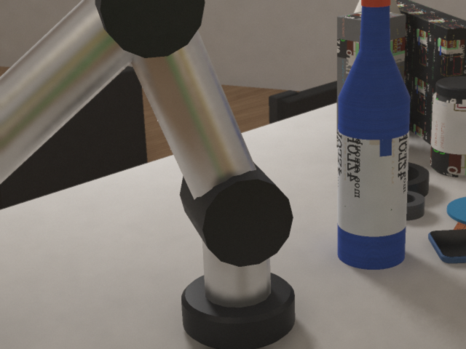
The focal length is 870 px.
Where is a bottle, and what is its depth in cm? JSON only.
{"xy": [373, 150], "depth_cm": 91.3}
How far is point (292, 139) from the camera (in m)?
1.406
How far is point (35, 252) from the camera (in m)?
1.036
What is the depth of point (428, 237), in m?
1.023
